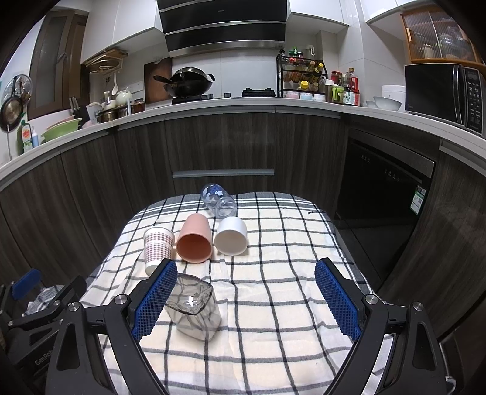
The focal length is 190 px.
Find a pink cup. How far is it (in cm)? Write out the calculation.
Position in the image: (194, 246)
Edges: (177, 239), (211, 236)
Size in pixels = √((211 − 177)² + (239 − 236)²) = 34 px
Physical size ≈ 6.7 cm
Depth = focal length × physical size / size in pixels = 190 × 6.7 / 34 = 37.4 cm
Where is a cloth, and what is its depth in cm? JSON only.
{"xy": [279, 340], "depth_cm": 21.8}
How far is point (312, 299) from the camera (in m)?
0.276
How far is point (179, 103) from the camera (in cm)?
99.6
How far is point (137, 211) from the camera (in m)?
1.162
